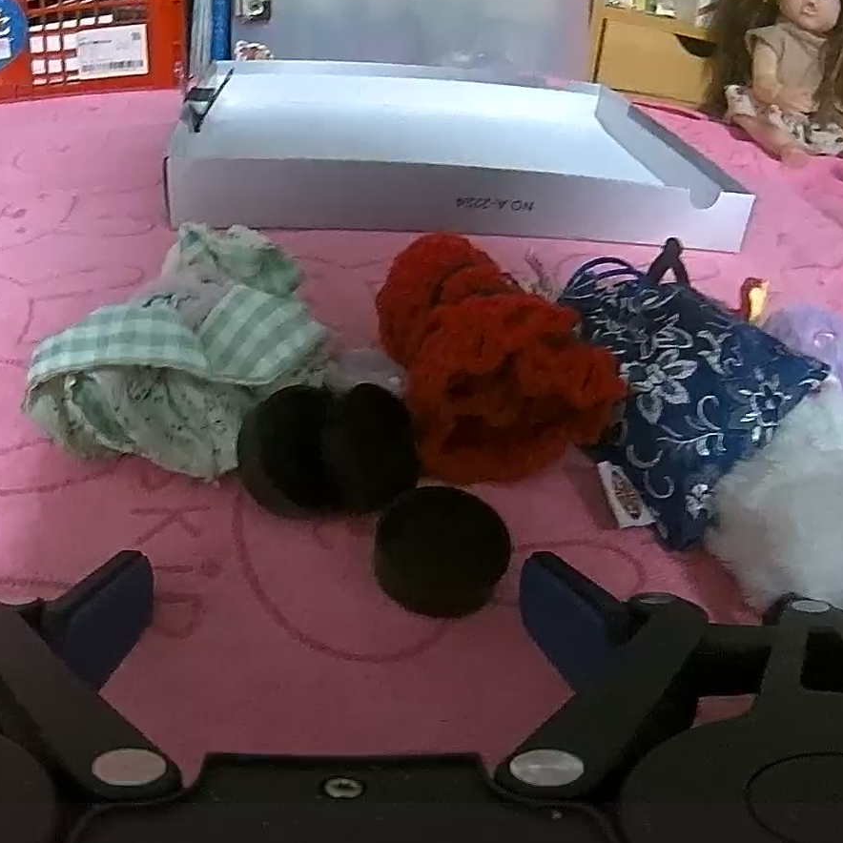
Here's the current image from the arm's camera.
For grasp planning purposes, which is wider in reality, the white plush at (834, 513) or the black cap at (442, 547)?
the white plush

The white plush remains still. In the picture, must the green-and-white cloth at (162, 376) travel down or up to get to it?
down

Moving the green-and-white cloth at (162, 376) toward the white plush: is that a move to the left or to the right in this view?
right

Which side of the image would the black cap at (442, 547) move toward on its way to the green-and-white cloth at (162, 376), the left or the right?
left

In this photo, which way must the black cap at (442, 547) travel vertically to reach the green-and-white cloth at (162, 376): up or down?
up

